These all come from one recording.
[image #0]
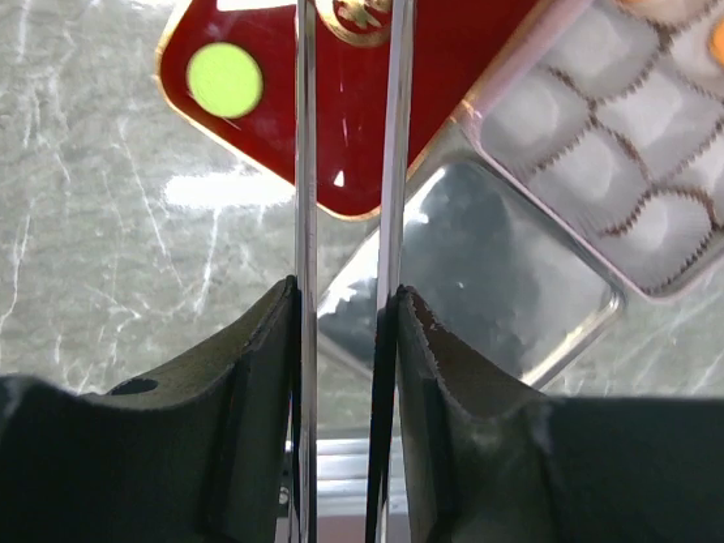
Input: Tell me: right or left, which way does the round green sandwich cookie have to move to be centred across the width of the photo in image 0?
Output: Right.
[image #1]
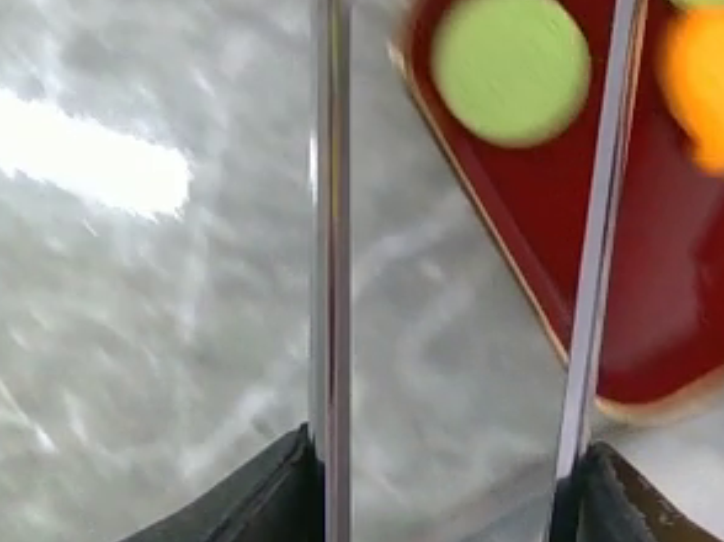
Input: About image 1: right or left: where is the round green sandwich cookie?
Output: Right.
